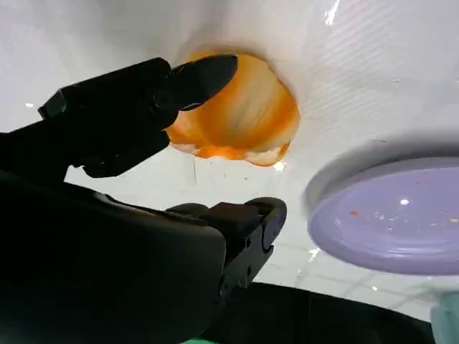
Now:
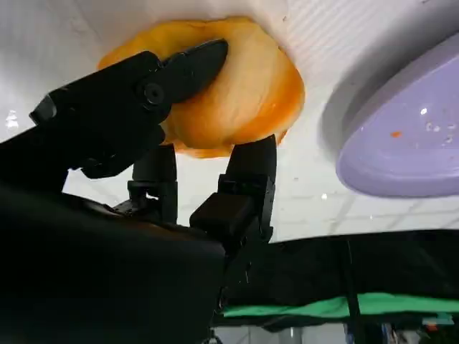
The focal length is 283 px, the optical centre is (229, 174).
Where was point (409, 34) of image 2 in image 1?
[365, 155]
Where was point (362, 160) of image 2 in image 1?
[327, 225]
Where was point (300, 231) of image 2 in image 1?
[270, 275]
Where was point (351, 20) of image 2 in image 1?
[334, 138]
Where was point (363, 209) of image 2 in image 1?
[325, 269]
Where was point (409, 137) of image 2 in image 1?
[362, 217]
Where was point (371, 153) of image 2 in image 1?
[335, 221]
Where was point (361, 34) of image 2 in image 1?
[339, 146]
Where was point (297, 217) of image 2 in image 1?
[271, 260]
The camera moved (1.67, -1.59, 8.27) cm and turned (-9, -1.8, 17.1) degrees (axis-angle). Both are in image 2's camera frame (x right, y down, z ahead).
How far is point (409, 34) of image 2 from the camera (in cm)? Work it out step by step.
In image 1: (365, 155)
Lens distortion: small
Without the rotation = (365, 155) rotated by (9, 1.8, -17.1) degrees = (362, 66)
Parallax in x = 362 - 409 = -47 px
Pixels from centre = 362 - 229 = 133 px
Depth = (focal length * move right - pixels from centre * move ahead) / parallax = (283 * 1.67 - 133 * 8.27) / (-47) = (472.61 - 1099.91) / (-47) = -627.3 / (-47) = 13.3 cm
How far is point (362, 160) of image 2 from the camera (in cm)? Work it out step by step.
In image 1: (327, 225)
Lens distortion: small
Without the rotation = (327, 225) rotated by (9, 1.8, -17.1) degrees = (340, 149)
Parallax in x = 340 - 362 = -22 px
Pixels from centre = 340 - 229 = 111 px
Depth = (focal length * move right - pixels from centre * move ahead) / parallax = (283 * 1.67 - 111 * 8.27) / (-22) = (472.61 - 917.97) / (-22) = -445.36 / (-22) = 20.2 cm
